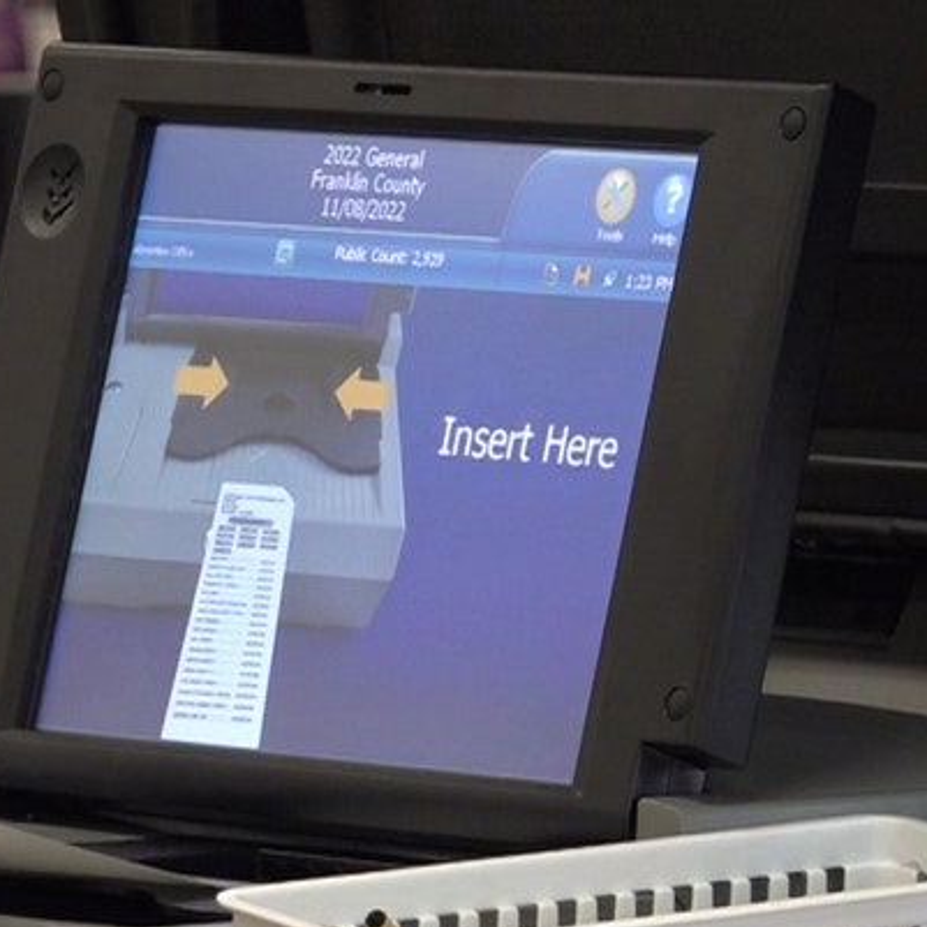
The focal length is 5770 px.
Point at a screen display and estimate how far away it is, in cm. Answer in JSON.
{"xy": [366, 445], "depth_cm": 176.0}
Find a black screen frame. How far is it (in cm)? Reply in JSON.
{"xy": [676, 479], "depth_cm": 170.6}
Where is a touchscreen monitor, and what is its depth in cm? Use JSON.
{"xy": [387, 445], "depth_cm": 175.7}
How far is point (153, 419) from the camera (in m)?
1.803
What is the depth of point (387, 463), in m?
1.756
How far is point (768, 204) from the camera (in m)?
1.711
